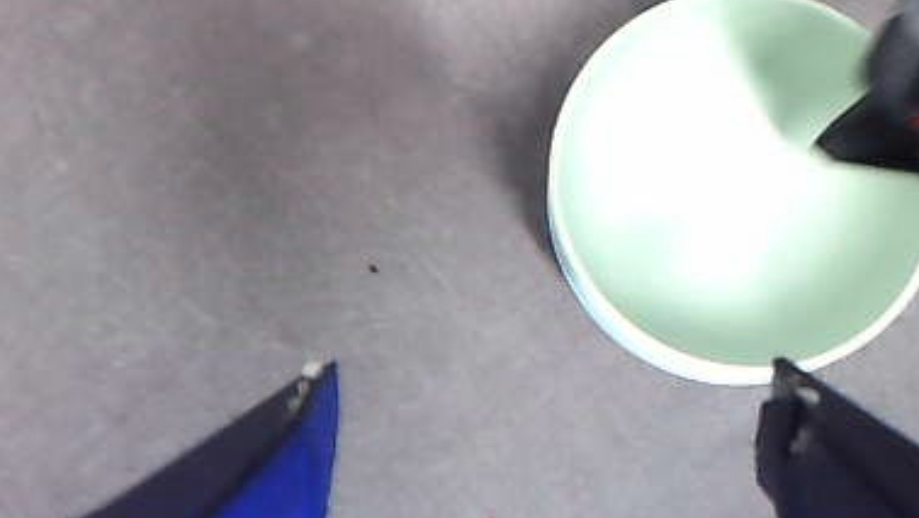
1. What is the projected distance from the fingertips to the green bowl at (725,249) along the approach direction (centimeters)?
29.9 cm.
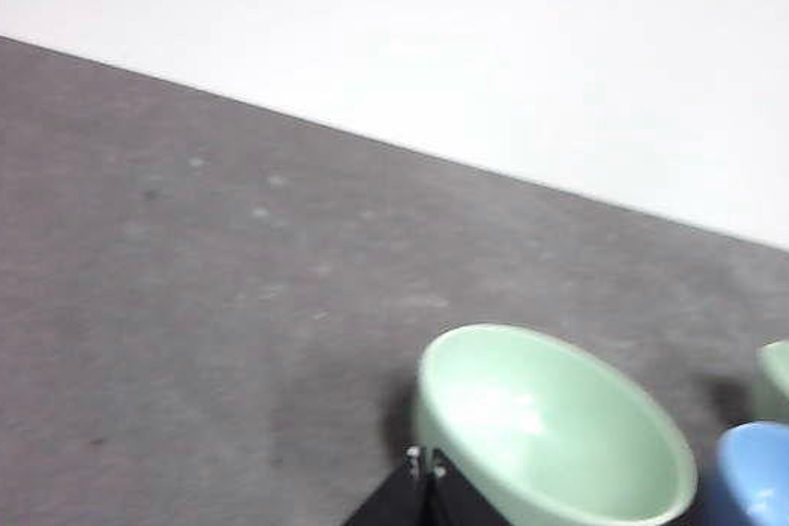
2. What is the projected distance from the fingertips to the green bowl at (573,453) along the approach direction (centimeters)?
21.1 cm.
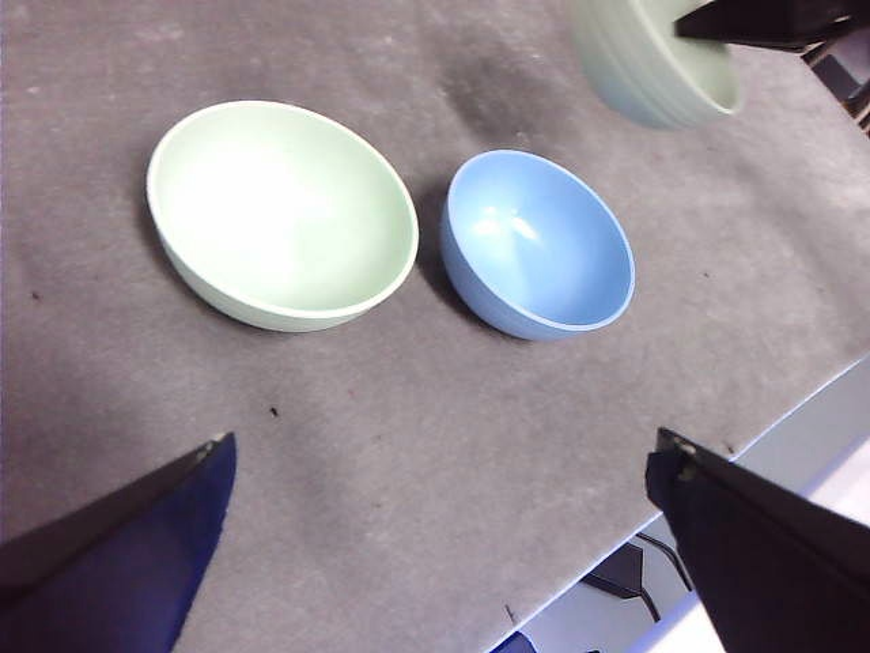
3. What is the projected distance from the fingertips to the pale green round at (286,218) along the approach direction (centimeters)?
25.8 cm.
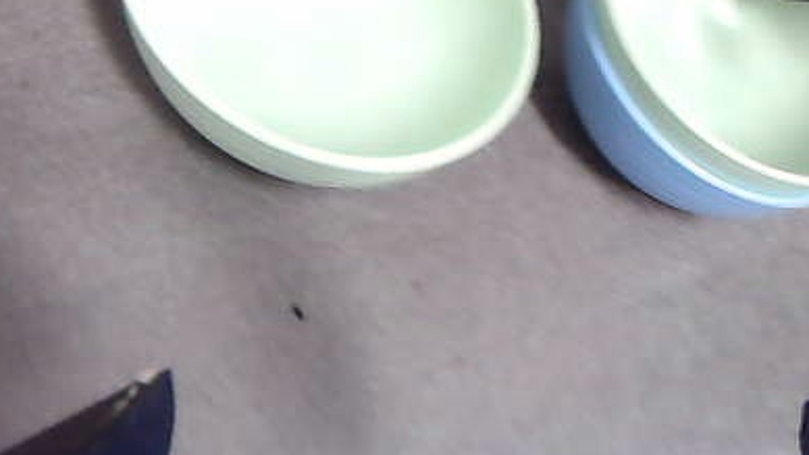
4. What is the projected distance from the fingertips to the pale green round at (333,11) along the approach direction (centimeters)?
24.4 cm.
